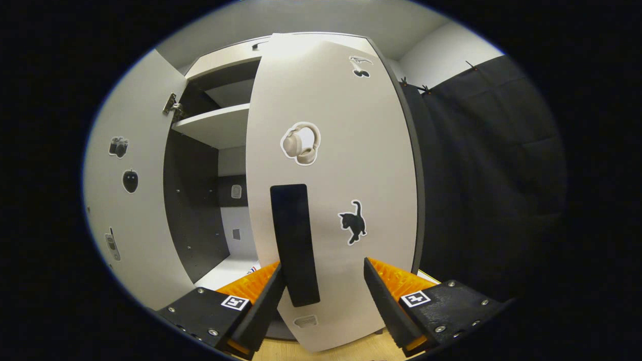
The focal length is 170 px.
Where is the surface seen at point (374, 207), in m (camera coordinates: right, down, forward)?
(0.066, 0.037, 0.189)

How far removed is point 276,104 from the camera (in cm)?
17.0

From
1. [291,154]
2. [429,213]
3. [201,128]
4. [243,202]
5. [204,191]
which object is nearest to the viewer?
[291,154]

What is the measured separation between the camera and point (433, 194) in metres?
0.724

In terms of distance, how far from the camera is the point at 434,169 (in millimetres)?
743

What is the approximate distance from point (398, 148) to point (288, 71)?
20.2 centimetres

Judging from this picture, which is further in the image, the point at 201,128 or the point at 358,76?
the point at 201,128

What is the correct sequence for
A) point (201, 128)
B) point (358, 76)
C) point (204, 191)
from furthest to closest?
point (204, 191), point (201, 128), point (358, 76)

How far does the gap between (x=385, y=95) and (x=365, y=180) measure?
16.6 centimetres

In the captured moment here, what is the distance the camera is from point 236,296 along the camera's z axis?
68mm

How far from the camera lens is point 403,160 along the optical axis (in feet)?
0.679

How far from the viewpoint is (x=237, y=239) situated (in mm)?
480

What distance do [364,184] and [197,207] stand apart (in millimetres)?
434

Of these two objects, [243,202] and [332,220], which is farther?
[243,202]

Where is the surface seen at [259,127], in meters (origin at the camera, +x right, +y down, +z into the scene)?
(-0.068, -0.067, 0.164)

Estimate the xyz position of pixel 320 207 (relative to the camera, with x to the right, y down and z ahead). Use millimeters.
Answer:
(-1, 32, 172)

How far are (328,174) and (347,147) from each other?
45 millimetres

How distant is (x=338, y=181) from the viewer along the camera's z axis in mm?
180

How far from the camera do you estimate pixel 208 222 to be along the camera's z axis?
0.390 m

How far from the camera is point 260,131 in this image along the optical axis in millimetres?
163

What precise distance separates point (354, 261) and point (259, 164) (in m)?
0.171

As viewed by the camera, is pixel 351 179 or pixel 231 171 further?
pixel 231 171

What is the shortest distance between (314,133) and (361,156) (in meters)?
0.064
